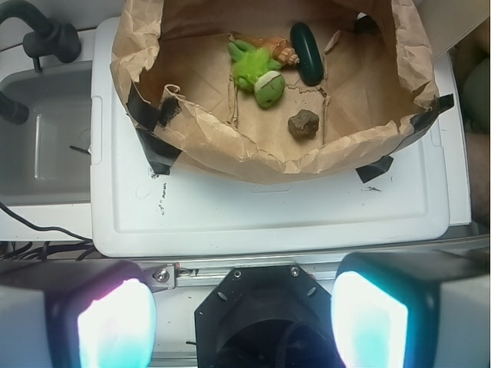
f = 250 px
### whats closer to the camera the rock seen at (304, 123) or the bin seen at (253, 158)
The closer one is the bin.

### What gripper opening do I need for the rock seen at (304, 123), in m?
Best guess: 0.033 metres.

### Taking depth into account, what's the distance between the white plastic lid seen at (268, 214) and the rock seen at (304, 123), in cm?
Close to 10.7 centimetres.

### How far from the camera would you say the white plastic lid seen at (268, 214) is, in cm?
29.0 centimetres or so.

